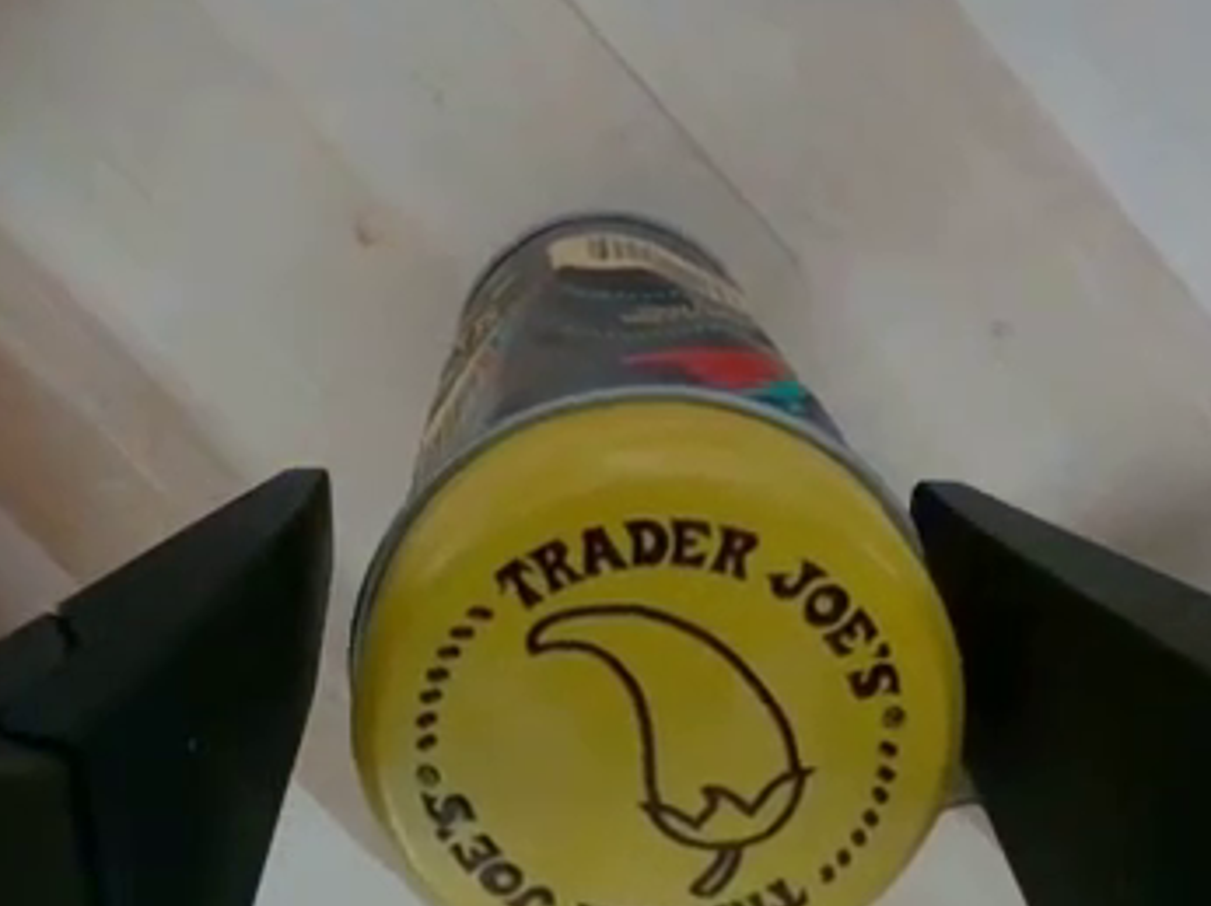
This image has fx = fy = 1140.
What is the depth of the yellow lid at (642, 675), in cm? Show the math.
Actual size ≈ 4.5 cm
Edges: (358, 675), (957, 675)
Apparent size = 957 − 358 = 599 px
Depth = focal length × actual size / apparent size = 1140 × 4.5 / 599 = 8.6 cm
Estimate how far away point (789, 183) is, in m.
0.182
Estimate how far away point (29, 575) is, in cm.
20.5
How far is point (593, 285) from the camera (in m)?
0.136
